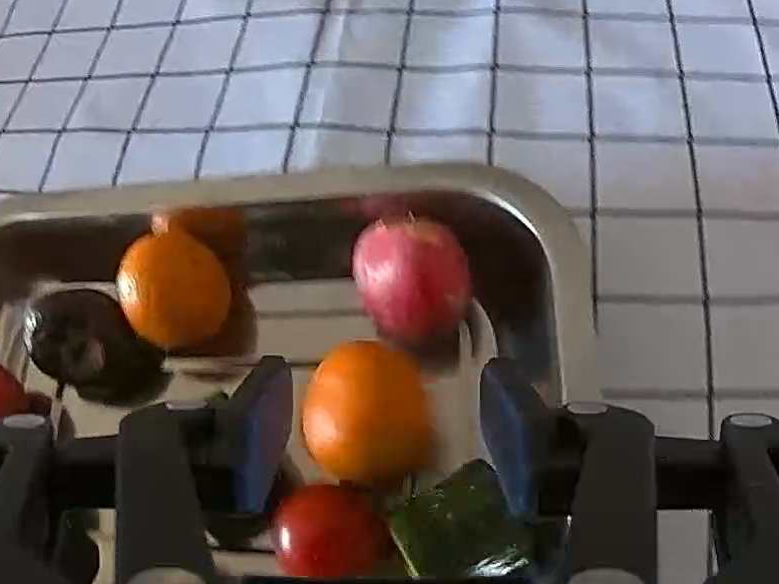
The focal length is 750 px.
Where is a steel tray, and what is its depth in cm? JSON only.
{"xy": [29, 245], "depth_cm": 27.8}
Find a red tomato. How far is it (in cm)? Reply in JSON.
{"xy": [330, 531], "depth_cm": 20.1}
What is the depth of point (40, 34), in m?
0.391
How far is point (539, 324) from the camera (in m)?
0.235
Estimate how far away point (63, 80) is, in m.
0.366
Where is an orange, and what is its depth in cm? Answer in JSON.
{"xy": [363, 418], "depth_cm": 20.7}
